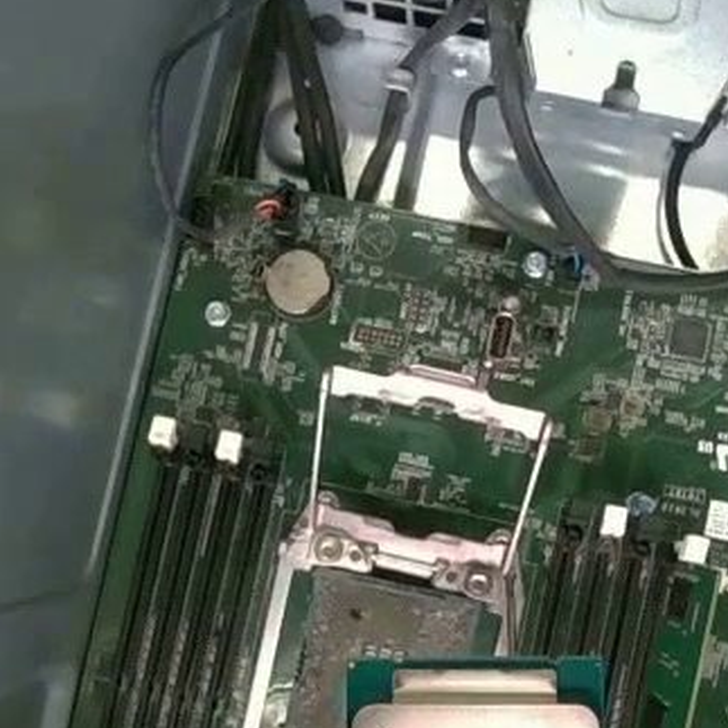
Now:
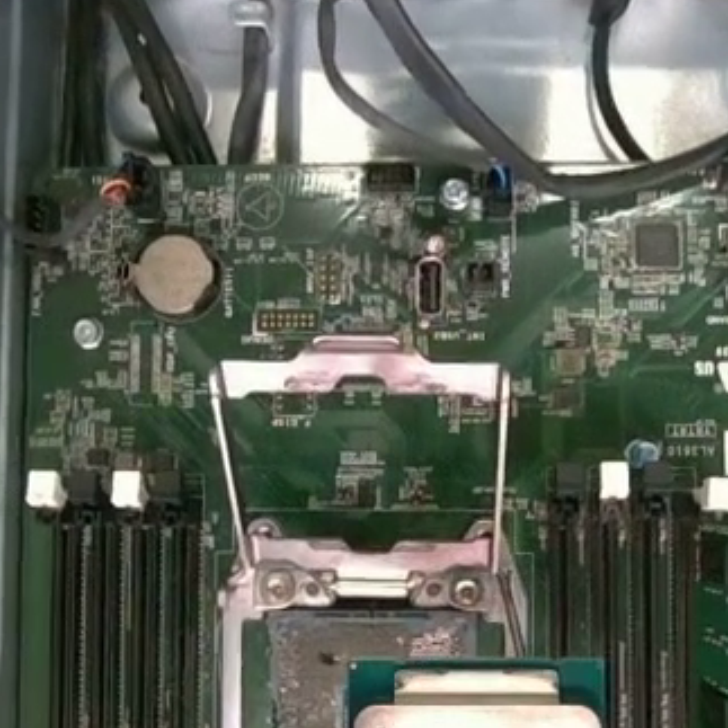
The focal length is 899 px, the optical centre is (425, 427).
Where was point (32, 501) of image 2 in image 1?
[153, 439]
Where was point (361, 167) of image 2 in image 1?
[465, 227]
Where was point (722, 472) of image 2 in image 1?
[701, 532]
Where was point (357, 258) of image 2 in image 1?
[445, 299]
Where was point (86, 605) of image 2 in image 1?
[171, 530]
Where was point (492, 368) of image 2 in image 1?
[540, 415]
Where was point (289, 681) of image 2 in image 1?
[321, 625]
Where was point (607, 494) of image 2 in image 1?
[606, 531]
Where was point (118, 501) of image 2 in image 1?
[220, 454]
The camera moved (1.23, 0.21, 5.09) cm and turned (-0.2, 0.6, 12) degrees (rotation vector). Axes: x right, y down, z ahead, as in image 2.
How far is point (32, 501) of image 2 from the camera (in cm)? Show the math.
In image 1: (153, 439)
Lens distortion: small
Without the rotation = (153, 439) rotated by (0.2, -0.6, -12) degrees = (151, 493)
Shift in x = 151 - 32 = 119 px
Pixels from centre = 151 - 425 = -274 px
Depth = (focal length * move right - pixels from centre * move ahead) / shift = (899 * 1.23 - (-274) * 5.09) / 119 = (1105.77 - (-1394.66)) / 119 = 2500.43 / 119 = 21.0 cm
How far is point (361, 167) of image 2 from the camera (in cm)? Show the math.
In image 1: (465, 227)
Lens distortion: small
Without the rotation = (465, 227) rotated by (0.2, -0.6, -12) degrees = (413, 221)
Shift in y = 221 - 167 = 54 px
Pixels from centre = 221 - 427 = -206 px
Depth = (focal length * move down - pixels from centre * move ahead) / shift = (899 * 0.21 - (-206) * 5.09) / 54 = (188.79 - (-1048.54)) / 54 = 1237.33 / 54 = 22.9 cm
